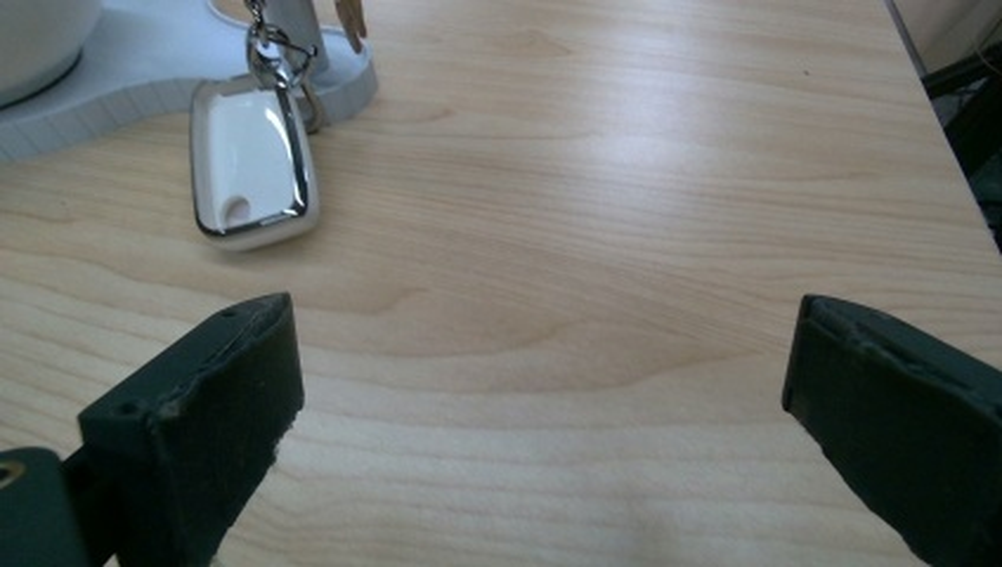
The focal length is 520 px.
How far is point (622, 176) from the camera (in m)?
0.21
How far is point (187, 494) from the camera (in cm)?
6.1
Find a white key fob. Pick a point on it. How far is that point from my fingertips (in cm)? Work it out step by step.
Where the fingertips would meet: at (540, 313), depth ≈ 11.2 cm
White key fob: at (251, 159), depth ≈ 17.8 cm
Ahead = object depth - fingertip depth = 17.8 - 11.2 = 6.6 cm
Right of the fingertips ≈ -9.5 cm
Down from the fingertips ≈ -5.0 cm
Total distance = √(ahead² + right² + down²) = √(6.6² + (-9.5)² + (-5.0)²) = 12.6 cm
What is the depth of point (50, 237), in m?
0.18
